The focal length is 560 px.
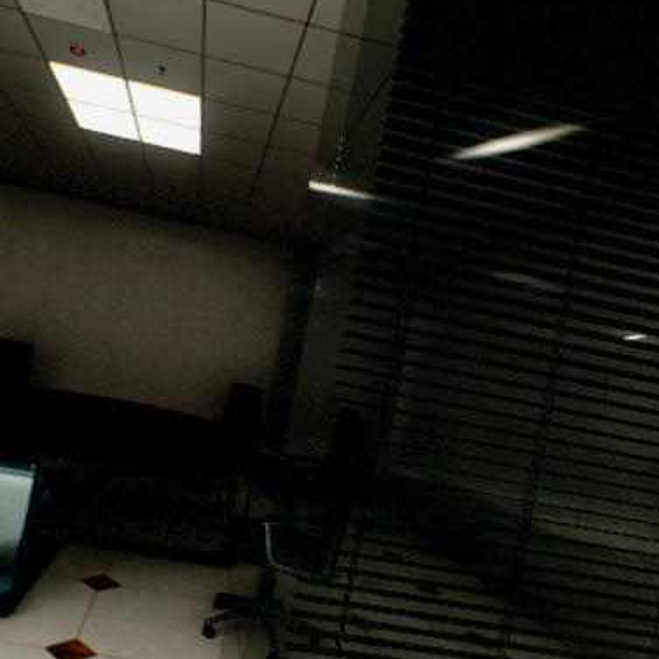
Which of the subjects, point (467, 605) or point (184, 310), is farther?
point (184, 310)

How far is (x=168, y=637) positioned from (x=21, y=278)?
212 inches

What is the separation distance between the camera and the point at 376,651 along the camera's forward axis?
2873mm

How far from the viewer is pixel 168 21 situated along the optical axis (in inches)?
115

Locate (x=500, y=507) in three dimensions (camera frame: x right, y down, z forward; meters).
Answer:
(1.35, 1.45, 4.66)

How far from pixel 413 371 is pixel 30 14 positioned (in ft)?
17.5

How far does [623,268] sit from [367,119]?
1937 millimetres

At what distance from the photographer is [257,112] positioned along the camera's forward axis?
3780mm

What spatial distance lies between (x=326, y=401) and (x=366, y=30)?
461 centimetres

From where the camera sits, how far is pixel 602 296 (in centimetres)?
414

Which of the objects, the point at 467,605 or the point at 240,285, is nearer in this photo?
the point at 467,605

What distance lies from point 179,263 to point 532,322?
6.05 m

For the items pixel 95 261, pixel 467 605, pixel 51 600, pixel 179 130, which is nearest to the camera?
pixel 467 605

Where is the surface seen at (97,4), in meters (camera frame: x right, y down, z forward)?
(-1.20, -1.65, 2.84)

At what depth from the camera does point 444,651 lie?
4.18 feet

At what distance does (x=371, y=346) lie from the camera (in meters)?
6.99

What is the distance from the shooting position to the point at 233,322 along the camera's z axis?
6999 millimetres

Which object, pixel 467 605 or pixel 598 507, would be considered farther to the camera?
pixel 598 507

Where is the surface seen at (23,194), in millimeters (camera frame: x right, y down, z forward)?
(-3741, -1636, 6487)

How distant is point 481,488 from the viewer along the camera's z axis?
16.4 ft

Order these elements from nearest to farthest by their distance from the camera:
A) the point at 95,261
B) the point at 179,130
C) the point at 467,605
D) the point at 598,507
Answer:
1. the point at 467,605
2. the point at 598,507
3. the point at 179,130
4. the point at 95,261

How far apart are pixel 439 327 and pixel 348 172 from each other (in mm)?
2612

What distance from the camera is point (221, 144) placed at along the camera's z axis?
437cm
